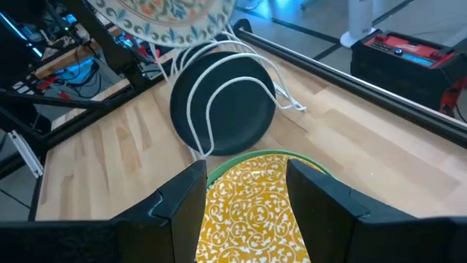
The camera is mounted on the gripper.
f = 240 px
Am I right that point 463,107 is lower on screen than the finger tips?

No.

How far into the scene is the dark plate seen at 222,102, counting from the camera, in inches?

Roughly 16.6 inches from the viewpoint.

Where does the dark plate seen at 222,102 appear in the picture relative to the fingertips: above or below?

The dark plate seen at 222,102 appears above the fingertips in the picture.

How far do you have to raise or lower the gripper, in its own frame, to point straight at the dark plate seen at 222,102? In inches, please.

Move the gripper 1.9 inches down.

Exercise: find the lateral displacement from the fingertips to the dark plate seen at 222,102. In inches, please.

It's 1.2 inches left.

